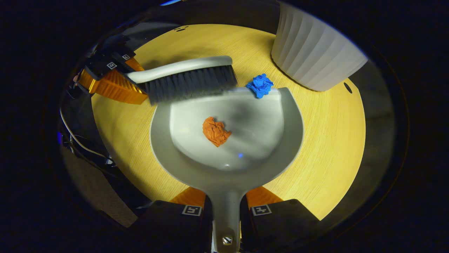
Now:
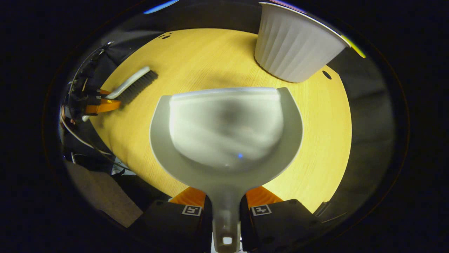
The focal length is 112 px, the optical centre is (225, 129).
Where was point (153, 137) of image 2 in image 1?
moved
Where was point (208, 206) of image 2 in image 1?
on the gripper
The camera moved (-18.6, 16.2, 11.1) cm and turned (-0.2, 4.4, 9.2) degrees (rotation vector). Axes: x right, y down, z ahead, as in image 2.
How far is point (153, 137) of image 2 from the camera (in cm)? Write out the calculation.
Match in image 1: it moved, so can't triangulate
Depth ~ 12.9 cm
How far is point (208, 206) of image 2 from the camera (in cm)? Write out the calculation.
Match in image 1: it moves with the camera, so can't triangulate
Depth ~ 7.6 cm
